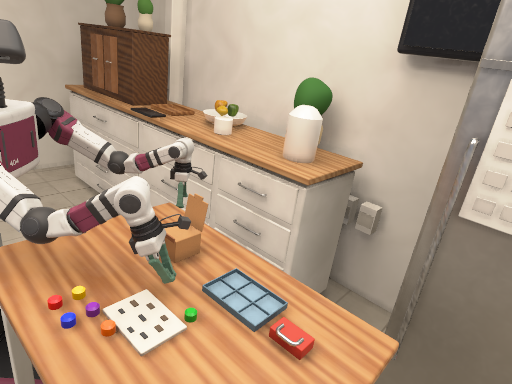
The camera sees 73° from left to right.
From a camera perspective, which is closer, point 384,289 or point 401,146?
point 401,146

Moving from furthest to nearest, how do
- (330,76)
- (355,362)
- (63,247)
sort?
(330,76) → (63,247) → (355,362)

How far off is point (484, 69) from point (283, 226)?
1.012m

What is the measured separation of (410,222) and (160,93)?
2.002 m

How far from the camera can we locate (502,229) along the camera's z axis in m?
1.064

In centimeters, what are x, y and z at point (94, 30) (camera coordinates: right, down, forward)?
(-126.3, -126.3, 268.6)

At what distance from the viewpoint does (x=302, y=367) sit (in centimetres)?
68.7

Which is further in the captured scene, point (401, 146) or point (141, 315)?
point (401, 146)

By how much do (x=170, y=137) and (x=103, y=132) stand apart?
37.27 inches

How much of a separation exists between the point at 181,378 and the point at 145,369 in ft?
0.230

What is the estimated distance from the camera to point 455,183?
3.597ft

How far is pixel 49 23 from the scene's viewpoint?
3.119 metres

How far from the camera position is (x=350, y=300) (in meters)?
2.171

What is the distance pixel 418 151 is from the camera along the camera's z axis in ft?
5.953

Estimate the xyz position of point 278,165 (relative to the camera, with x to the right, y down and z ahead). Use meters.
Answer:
(0.107, -0.126, 1.632)

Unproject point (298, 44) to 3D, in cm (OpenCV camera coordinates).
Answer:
(26.8, -92.9, 216.4)

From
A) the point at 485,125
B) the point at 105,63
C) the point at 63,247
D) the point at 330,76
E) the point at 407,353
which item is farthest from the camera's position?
the point at 105,63

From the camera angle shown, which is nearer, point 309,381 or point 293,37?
point 309,381

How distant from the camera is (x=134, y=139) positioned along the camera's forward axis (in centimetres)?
245.6

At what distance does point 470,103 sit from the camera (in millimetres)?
1069

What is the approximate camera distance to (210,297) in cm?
84.1

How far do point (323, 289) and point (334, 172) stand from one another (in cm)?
87.2

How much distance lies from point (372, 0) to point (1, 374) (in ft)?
7.558
